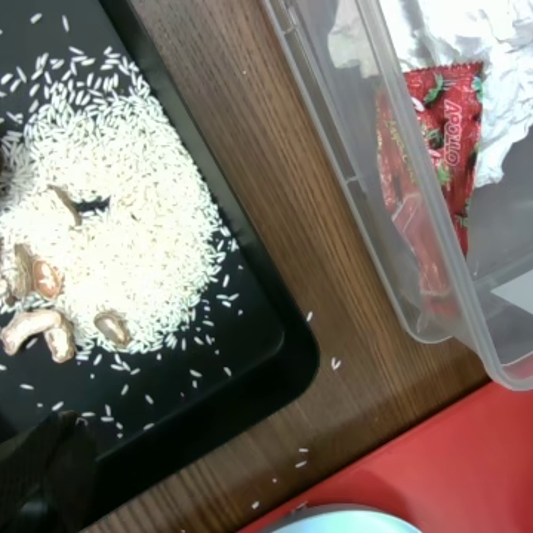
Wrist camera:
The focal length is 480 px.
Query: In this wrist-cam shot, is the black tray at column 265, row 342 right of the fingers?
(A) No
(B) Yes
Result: A
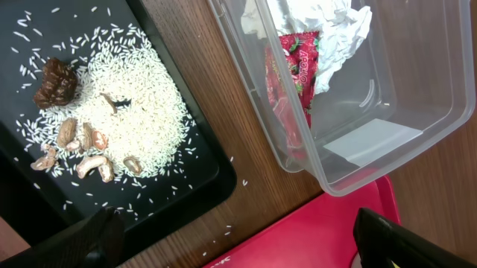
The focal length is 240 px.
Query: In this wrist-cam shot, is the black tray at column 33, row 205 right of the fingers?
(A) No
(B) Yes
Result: A
